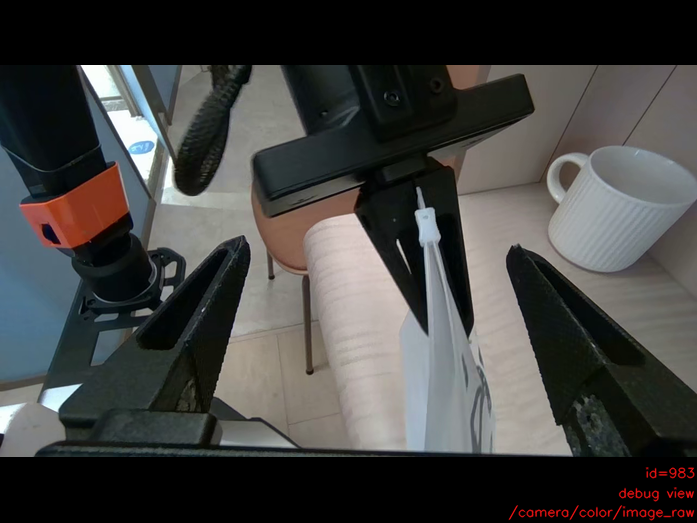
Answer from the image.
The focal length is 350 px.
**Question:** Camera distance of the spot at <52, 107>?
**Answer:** ~29.4 cm

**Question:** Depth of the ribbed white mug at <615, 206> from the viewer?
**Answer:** ~30.2 cm

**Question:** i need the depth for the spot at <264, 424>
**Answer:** ~74.4 cm

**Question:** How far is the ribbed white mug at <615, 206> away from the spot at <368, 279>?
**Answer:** ~22.9 cm

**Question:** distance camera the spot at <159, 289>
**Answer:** ~52.1 cm

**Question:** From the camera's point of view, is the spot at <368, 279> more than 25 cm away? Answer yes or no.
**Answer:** Yes

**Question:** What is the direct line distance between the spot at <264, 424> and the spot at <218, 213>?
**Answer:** ~107.0 cm

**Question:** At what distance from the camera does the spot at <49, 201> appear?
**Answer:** ~33.9 cm

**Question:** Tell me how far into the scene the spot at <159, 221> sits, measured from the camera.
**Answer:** ~154.4 cm

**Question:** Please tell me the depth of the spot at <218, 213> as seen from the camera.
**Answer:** ~155.9 cm

